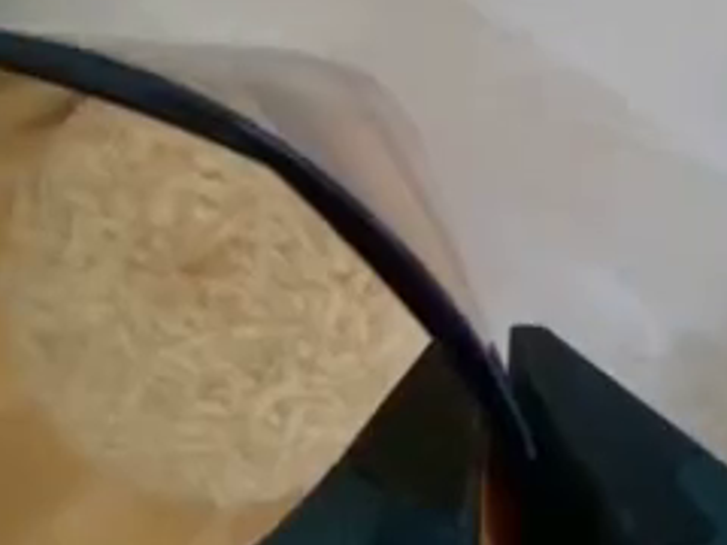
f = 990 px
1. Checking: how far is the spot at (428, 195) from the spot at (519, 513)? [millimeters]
216 millimeters.
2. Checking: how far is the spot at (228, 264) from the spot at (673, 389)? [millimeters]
178 millimeters.
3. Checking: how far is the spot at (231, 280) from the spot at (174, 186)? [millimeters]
20 millimeters.
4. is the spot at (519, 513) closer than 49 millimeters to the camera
No.
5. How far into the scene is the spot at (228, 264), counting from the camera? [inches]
7.2 inches.
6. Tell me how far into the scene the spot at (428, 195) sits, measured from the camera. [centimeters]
29.9 centimeters.
